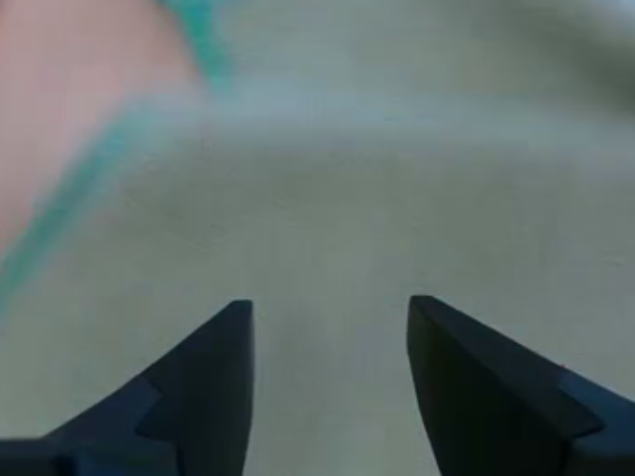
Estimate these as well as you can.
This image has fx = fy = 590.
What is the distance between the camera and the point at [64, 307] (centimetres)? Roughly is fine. 14 cm
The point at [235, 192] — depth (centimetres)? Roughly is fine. 14 cm
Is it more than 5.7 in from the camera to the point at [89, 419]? no
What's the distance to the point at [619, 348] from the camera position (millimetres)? 152 mm
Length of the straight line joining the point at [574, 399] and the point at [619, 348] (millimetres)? 95 mm
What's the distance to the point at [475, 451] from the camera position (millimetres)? 81 mm
